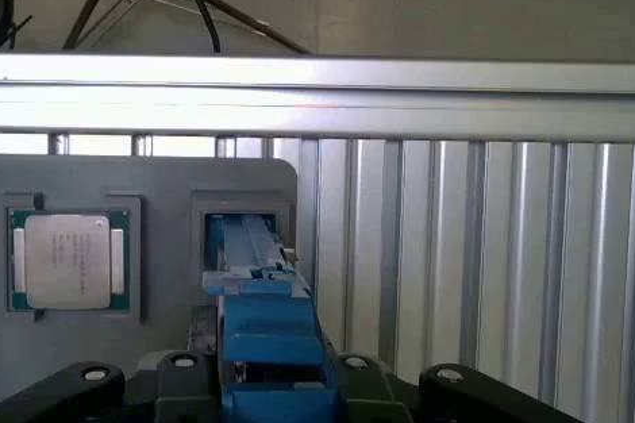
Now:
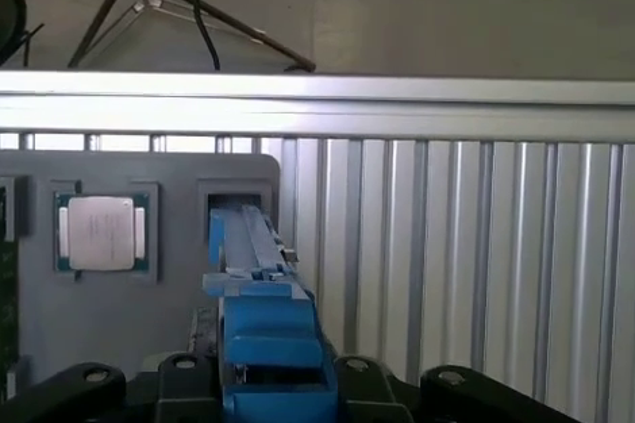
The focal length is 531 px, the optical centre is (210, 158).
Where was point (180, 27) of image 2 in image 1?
[177, 19]
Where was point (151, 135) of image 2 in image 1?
[134, 135]
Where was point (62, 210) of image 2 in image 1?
[18, 231]
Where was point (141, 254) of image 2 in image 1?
[119, 289]
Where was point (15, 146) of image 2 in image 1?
out of view
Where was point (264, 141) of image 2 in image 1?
[276, 142]
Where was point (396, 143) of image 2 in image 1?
[444, 145]
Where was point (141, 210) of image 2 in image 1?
[119, 231]
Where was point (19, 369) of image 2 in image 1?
out of view
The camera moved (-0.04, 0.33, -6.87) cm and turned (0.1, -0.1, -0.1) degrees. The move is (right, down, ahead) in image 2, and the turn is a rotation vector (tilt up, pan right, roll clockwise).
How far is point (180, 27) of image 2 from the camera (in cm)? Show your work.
In image 1: (177, 19)
Lens distortion: small
With the camera's turn undone = (177, 19) rotated by (-0.1, 0.1, 0.1) degrees = (178, 20)
Parallax in y = 20 - 27 = -7 px, too small to triangulate
Estimated depth ≈ 112.1 cm
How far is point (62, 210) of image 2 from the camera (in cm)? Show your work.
In image 1: (18, 231)
Lens distortion: small
With the camera's turn undone = (18, 231) rotated by (-0.1, 0.1, 0.1) degrees = (19, 232)
Parallax in x = 19 - 62 = -43 px
Pixels from centre = 19 - 210 = -191 px
Depth = (focal length · move right - pixels from centre · move ahead) / parallax = (531 · (-0.04) - (-191) · (-6.87)) / (-43) = (-21.24 - 1312.17) / (-43) = -1333.41 / (-43) = 31.0 cm
